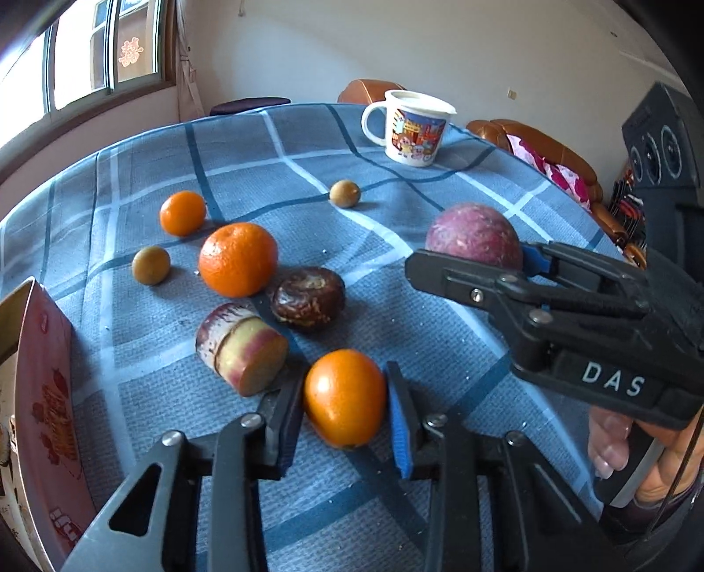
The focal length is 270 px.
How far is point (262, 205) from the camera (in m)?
0.217
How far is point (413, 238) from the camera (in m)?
0.202
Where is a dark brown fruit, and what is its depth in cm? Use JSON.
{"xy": [307, 297], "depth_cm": 13.0}
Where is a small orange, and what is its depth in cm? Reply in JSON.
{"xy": [346, 396], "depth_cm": 9.0}
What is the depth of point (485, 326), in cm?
15.2
